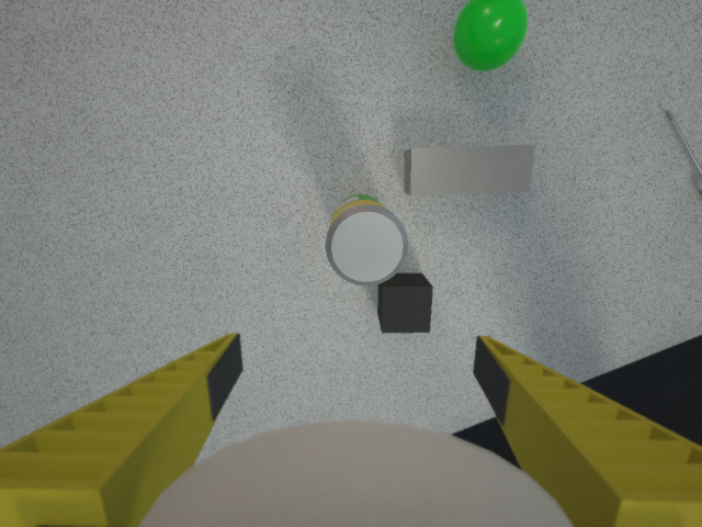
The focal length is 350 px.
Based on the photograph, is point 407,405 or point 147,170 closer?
point 147,170

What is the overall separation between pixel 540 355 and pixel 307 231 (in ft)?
0.95

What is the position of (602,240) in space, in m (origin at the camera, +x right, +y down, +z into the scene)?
(0.259, -0.023, 0.357)

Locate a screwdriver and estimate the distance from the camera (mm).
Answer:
(687,148), 327 mm

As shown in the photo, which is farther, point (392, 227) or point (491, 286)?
point (491, 286)

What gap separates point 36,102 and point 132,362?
0.880 feet

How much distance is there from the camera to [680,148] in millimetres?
336

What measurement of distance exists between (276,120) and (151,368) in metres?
0.30

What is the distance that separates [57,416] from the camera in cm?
39.8

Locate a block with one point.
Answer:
[405, 303]

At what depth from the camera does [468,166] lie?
0.30m

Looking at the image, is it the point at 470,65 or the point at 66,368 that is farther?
the point at 66,368

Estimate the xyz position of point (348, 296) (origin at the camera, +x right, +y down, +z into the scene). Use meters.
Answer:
(-0.003, 0.035, 0.368)

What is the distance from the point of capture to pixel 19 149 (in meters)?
0.33

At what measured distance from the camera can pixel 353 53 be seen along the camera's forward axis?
31.1 centimetres

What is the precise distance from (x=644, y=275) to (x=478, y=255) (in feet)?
0.59

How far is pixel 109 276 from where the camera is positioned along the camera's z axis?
1.175 feet

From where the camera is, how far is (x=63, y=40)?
30.5 centimetres

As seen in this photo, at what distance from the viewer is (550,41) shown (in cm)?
31.1

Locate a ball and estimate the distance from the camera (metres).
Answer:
(489, 33), 0.261 metres

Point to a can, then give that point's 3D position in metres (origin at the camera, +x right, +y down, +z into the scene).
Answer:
[365,240], at (0.009, -0.014, 0.217)
